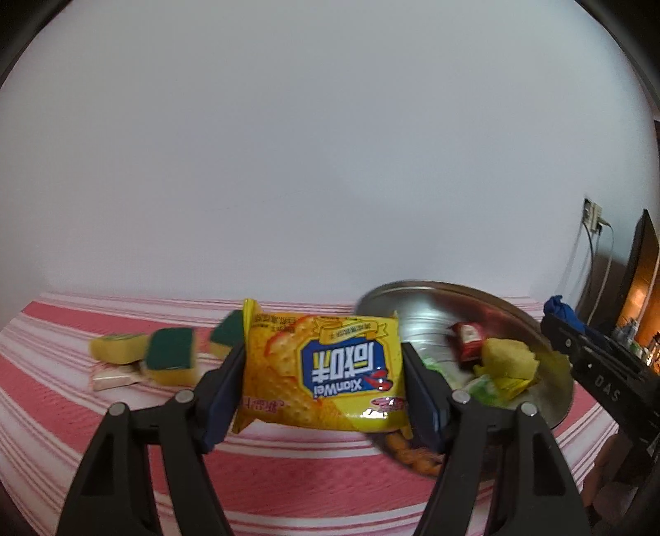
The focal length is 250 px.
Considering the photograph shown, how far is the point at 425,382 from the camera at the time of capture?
8.2cm

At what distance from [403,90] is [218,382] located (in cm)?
39.8

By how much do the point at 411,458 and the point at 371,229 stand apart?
11.92 inches

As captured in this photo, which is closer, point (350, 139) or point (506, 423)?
point (506, 423)

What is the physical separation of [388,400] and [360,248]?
0.30 m

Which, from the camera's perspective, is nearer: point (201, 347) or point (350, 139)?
point (201, 347)

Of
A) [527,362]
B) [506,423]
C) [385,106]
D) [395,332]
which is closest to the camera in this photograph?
[506,423]

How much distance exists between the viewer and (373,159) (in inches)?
12.75

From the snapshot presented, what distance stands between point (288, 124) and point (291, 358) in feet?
1.01

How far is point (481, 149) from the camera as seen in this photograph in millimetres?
326

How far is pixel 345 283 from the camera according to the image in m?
0.40

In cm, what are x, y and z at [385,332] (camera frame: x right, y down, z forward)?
(2.7, 2.3, 10.7)

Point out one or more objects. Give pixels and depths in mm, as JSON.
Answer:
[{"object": "yellow snack packet", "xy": [322, 366], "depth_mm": 99}]

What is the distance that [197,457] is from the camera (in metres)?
0.05

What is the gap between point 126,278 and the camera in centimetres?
34.4

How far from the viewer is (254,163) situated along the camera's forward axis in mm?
308

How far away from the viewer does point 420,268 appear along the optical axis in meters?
0.41

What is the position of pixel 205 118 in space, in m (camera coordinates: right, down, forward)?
(-0.162, -0.221, 0.268)
